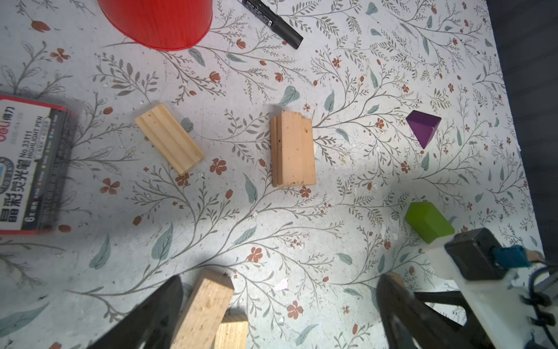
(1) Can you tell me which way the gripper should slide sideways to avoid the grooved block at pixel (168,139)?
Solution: right
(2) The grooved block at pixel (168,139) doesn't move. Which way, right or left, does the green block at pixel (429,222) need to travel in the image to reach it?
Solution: left
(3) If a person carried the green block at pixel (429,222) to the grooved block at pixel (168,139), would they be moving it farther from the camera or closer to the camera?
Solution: closer
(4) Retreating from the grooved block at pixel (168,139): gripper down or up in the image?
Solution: down
